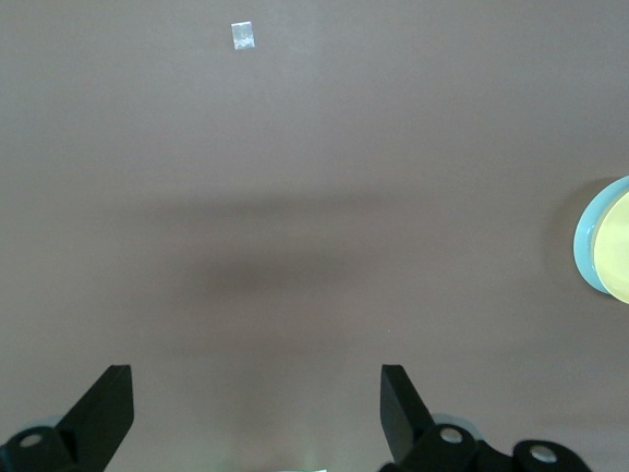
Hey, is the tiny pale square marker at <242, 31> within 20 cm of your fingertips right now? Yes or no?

no

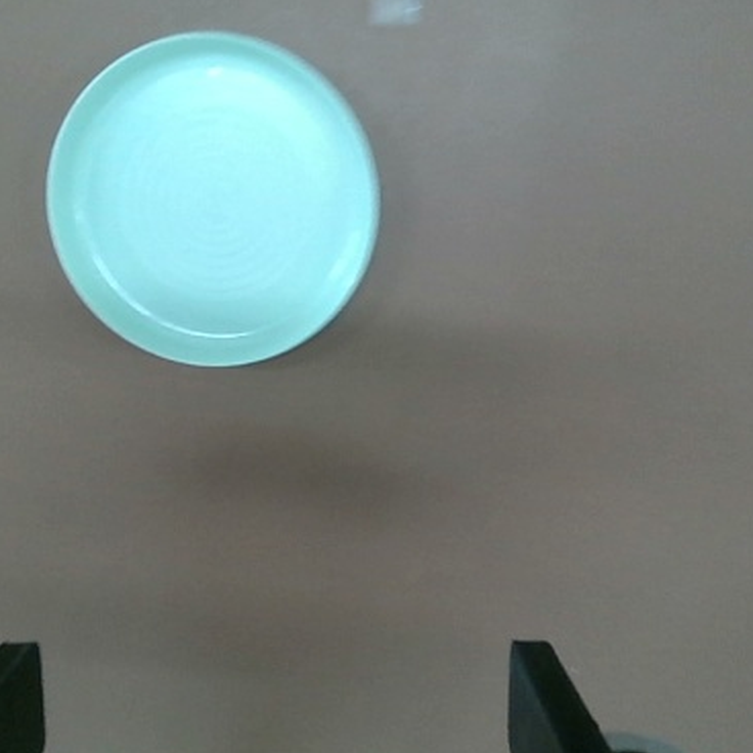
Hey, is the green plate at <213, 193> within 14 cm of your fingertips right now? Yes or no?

no

